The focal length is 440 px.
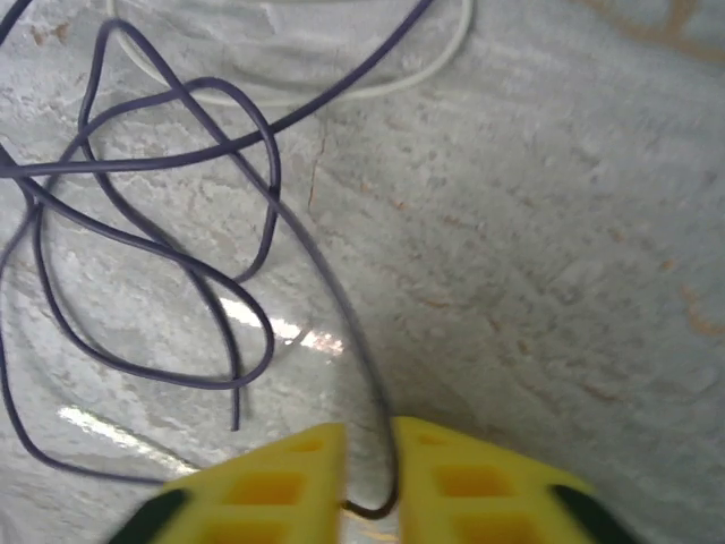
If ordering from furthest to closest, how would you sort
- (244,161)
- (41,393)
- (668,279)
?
1. (41,393)
2. (244,161)
3. (668,279)

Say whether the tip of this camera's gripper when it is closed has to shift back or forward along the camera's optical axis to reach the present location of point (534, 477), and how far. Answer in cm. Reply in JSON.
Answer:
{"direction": "back", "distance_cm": 2.7}

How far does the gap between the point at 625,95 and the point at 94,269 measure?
12.3 cm

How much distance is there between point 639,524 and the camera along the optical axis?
8.3cm

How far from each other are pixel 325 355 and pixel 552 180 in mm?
57

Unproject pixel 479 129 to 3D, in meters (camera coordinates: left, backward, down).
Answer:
(-0.021, -0.080, -0.026)

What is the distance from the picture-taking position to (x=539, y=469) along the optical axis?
69mm

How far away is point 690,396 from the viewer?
0.253 feet

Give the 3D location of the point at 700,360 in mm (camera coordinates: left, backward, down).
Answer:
(-58, -76, 15)

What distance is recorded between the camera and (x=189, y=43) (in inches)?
3.72

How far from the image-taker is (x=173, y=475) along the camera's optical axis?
11.6 centimetres

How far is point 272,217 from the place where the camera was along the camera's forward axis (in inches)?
3.76

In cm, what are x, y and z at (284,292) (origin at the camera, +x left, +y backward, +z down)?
(1.7, -9.8, 0.5)

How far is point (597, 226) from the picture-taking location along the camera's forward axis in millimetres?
77

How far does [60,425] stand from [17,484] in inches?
1.23

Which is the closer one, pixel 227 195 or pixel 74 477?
pixel 227 195

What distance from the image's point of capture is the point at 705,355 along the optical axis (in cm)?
7.6

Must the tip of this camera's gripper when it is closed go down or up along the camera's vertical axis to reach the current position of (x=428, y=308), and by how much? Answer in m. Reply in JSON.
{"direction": "up", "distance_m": 0.028}

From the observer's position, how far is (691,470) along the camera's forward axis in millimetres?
79

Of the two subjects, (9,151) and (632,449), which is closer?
(632,449)

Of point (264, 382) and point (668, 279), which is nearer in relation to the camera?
point (668, 279)

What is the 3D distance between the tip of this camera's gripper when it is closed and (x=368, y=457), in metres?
0.008

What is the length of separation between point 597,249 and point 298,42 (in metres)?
0.069

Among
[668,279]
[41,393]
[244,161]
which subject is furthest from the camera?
[41,393]

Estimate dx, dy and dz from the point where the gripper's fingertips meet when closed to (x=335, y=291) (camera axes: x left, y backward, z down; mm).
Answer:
(7, -1, -31)

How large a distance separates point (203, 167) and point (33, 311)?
0.229 ft

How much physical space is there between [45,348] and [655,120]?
15.4 cm
